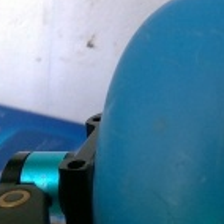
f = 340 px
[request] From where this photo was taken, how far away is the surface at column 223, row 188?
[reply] The camera is 6cm from the surface at column 223, row 188.
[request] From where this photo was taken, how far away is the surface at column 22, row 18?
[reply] The camera is 37cm from the surface at column 22, row 18.
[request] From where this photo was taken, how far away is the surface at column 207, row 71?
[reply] The camera is 7cm from the surface at column 207, row 71.
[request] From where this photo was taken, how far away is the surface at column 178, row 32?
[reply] The camera is 7cm from the surface at column 178, row 32.
